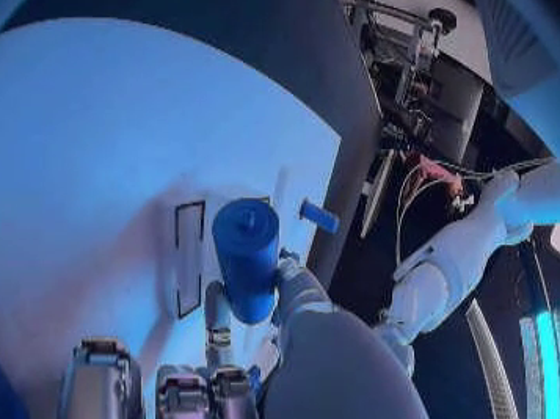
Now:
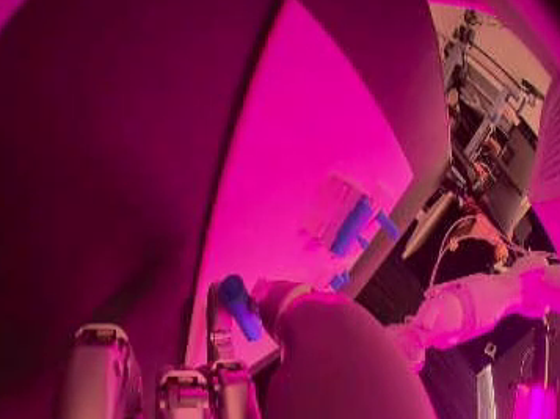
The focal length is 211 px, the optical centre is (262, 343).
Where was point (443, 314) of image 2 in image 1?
[423, 292]
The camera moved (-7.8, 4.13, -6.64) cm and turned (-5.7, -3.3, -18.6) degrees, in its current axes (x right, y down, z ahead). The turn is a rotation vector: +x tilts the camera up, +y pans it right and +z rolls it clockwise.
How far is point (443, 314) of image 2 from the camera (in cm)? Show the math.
Match in image 1: (423, 292)
Lens distortion: too large to triangulate
Estimated depth ≈ 32.9 cm
